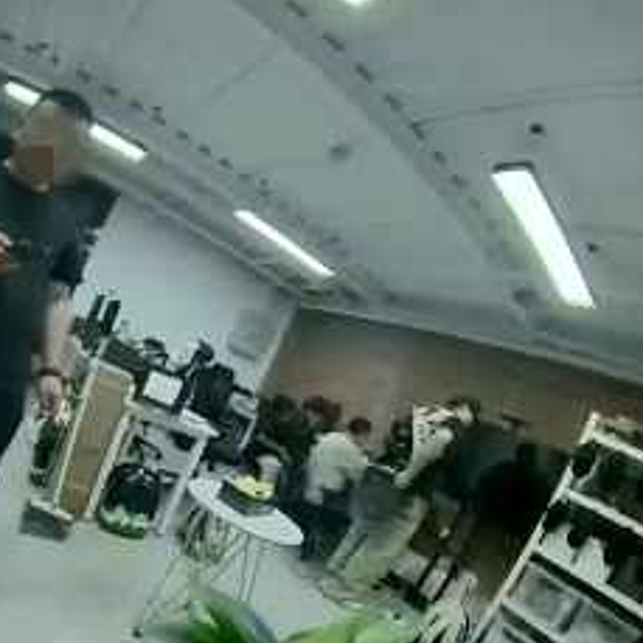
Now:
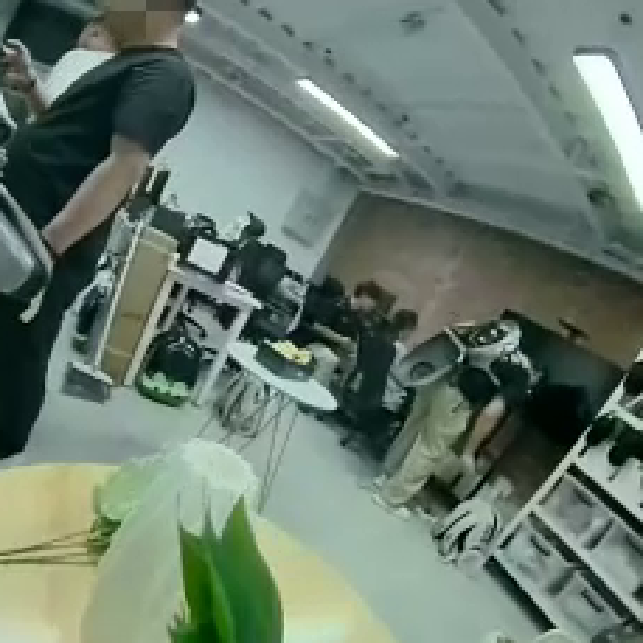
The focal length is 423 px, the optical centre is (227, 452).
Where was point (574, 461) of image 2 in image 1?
[535, 549]
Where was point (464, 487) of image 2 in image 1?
[431, 586]
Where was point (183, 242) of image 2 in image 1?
[138, 376]
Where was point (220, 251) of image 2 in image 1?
[174, 383]
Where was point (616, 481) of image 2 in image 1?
[578, 562]
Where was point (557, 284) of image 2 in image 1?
[493, 379]
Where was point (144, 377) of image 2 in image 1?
[104, 511]
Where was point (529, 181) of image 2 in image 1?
[456, 286]
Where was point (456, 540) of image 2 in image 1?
out of view
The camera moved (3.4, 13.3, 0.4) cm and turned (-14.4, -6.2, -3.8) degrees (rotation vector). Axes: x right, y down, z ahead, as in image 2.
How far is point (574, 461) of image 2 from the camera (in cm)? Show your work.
Match in image 1: (535, 549)
Lens distortion: too large to triangulate
Estimated depth ≈ 234.3 cm
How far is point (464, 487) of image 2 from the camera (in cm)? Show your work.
Match in image 1: (431, 586)
Lens distortion: too large to triangulate
Estimated depth ≈ 334.6 cm
